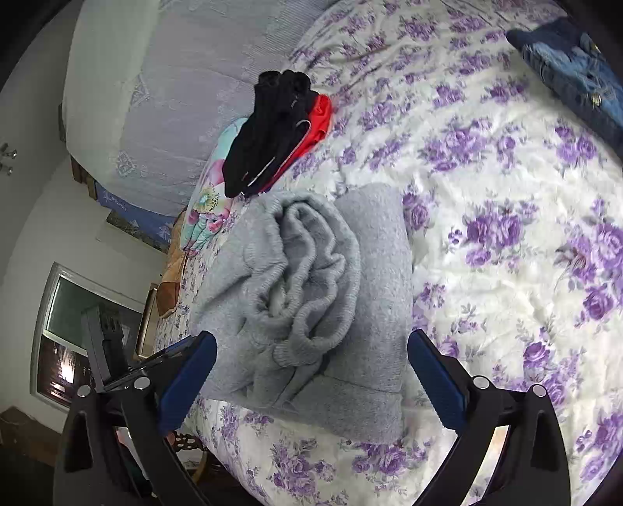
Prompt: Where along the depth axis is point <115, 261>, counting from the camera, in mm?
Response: 1495

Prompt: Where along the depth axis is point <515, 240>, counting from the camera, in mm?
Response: 106

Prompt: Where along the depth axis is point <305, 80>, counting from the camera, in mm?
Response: 373

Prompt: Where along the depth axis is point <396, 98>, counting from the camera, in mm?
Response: 260

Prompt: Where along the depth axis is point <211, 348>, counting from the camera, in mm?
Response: 103

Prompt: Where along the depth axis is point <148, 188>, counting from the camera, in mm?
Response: 1060

